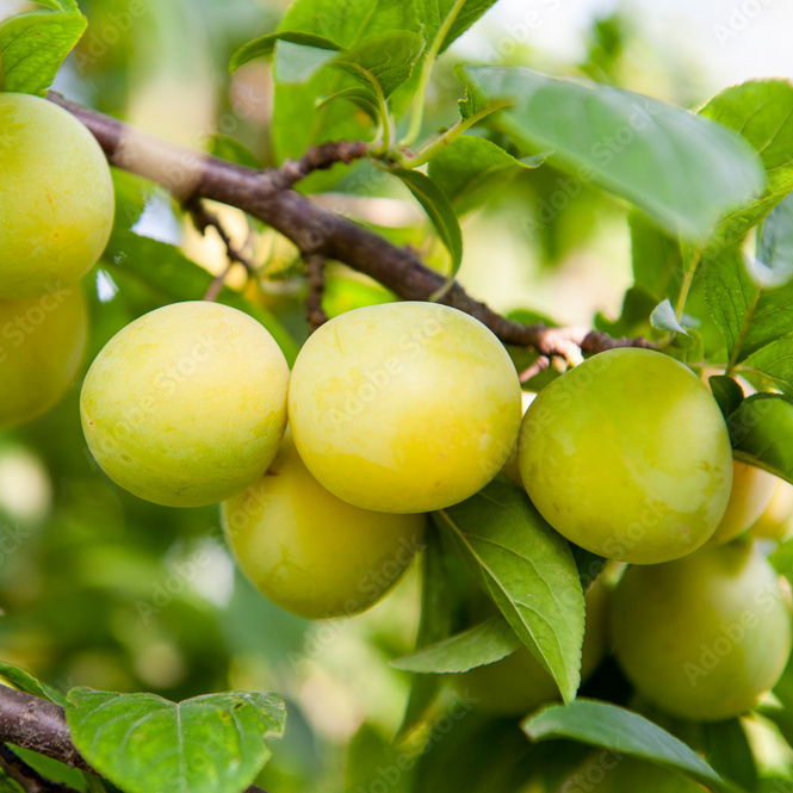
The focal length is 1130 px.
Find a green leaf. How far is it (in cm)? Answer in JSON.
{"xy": [627, 146], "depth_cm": 15.3}
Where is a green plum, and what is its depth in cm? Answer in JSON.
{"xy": [403, 407], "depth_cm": 19.6}
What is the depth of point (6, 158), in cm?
20.9
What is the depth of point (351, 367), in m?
0.200
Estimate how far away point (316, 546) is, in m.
0.225
